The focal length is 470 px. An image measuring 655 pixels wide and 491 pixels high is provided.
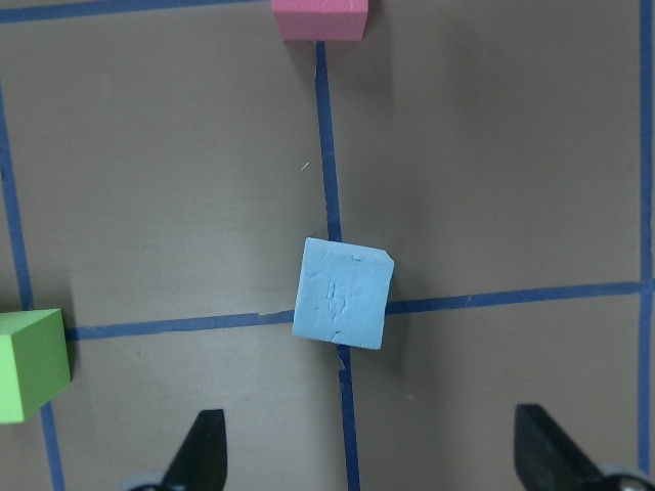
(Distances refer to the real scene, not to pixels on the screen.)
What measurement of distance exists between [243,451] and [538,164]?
313 mm

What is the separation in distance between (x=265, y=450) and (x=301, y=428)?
0.114 feet

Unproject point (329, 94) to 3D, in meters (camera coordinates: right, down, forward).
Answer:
(-0.001, -0.108, 0.335)

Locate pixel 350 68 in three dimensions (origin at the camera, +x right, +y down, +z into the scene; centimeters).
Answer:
(1.4, -12.5, 33.2)

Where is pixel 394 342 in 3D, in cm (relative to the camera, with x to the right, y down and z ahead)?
(4.9, 7.2, 36.1)

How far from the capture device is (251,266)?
35.6 centimetres

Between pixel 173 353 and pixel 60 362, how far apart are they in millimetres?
83

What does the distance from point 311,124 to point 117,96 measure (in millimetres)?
140

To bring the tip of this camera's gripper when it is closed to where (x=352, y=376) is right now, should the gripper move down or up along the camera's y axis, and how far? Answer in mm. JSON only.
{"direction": "down", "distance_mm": 42}

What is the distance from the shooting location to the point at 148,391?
369 mm

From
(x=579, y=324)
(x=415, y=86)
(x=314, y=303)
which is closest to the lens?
(x=314, y=303)

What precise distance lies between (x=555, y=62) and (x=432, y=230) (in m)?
0.144

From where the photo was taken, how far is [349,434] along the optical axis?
0.371 m

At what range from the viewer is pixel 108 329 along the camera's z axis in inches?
14.29

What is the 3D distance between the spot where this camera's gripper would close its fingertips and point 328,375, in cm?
20.9

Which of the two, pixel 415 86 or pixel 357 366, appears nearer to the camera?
pixel 415 86

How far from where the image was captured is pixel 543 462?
0.409 feet

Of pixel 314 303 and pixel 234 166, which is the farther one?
pixel 234 166

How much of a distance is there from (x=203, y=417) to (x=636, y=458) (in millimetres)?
379

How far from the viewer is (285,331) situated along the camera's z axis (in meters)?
0.362

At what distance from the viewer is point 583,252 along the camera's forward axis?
0.348 metres

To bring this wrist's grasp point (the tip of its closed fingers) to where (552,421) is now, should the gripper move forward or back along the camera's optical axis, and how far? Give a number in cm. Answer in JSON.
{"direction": "back", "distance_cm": 3.2}

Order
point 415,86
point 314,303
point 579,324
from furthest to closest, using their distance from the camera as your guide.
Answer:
point 579,324 → point 415,86 → point 314,303

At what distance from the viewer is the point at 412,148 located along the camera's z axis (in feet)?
1.114

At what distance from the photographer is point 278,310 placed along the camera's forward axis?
0.360 m

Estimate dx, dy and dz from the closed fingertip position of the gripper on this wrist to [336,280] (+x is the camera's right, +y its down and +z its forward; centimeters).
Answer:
(-0.9, -3.6, 14.1)

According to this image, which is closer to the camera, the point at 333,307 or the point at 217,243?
the point at 333,307
